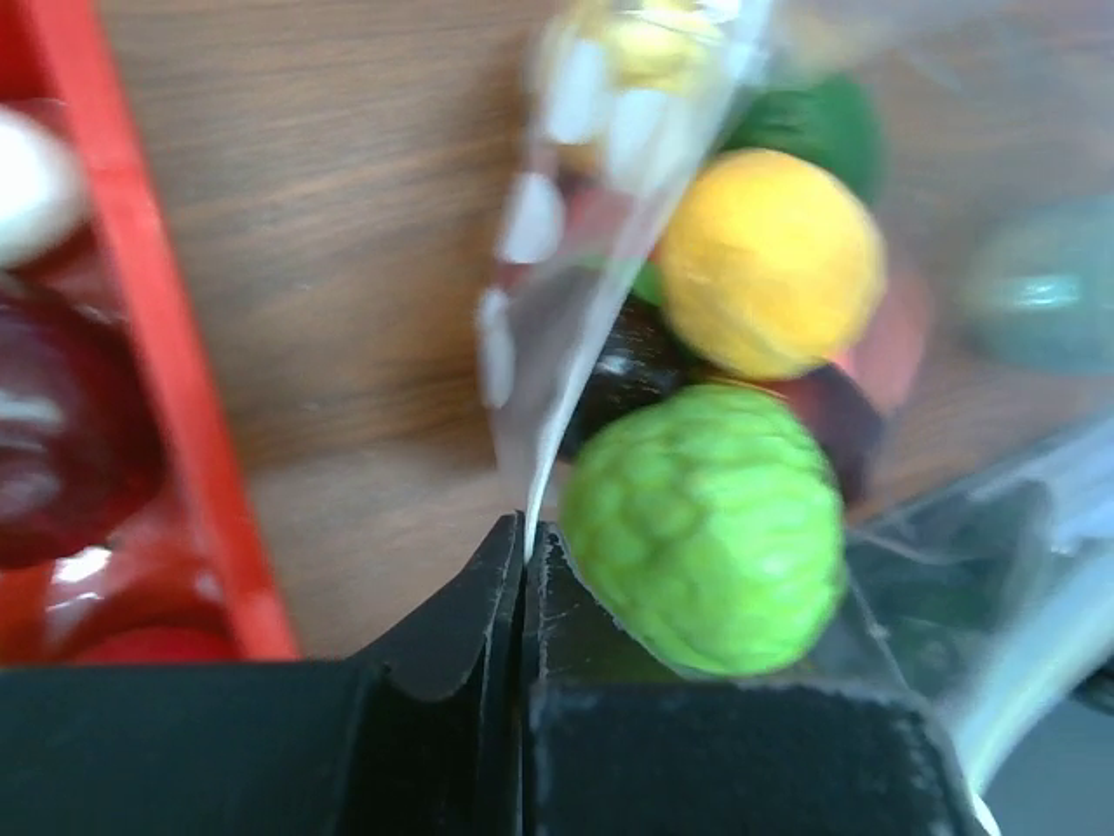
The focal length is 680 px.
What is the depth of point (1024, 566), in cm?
42.2
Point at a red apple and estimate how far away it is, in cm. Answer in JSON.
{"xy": [82, 462], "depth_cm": 17.9}
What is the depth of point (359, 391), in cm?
27.8
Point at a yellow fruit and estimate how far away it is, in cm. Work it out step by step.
Pixel: (771, 253)
Endpoints: (718, 365), (824, 171)
Apparent size = √((824 − 718)² + (365 − 171)²) = 221 px
Real size ≈ 6.2 cm
Depth = focal length × real size / apparent size = 680 × 6.2 / 221 = 19.1 cm
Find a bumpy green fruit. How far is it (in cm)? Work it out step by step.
Pixel: (702, 512)
Endpoints: (652, 408), (770, 670)
Apparent size = √((770 − 652)² + (670 − 408)²) = 287 px
Real size ≈ 6.9 cm
Depth = focal length × real size / apparent size = 680 × 6.9 / 287 = 16.3 cm
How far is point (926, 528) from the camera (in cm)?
44.3
